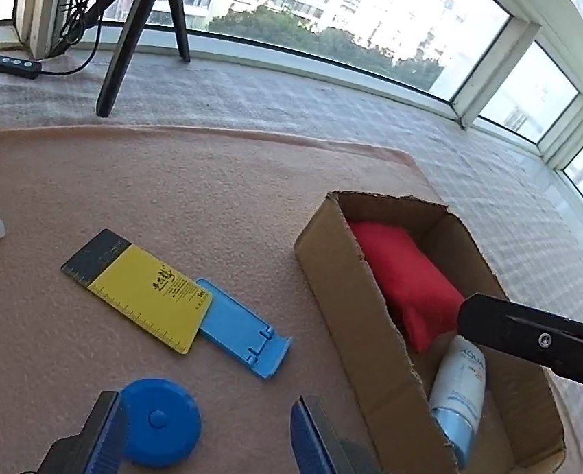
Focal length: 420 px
depth of point (378, 400): 26.2 cm
greater camera distance (point (469, 286), point (495, 150)): point (495, 150)
point (555, 307) depth (from camera): 58.7 cm
point (282, 261) distance from lens: 33.9 cm
point (505, 212) depth from viewpoint: 71.6 cm
d(point (469, 286), point (282, 261)): 19.1 cm
point (42, 152) depth from viewpoint: 29.9 cm
point-to-point distance point (495, 150)–point (505, 212): 36.9 cm
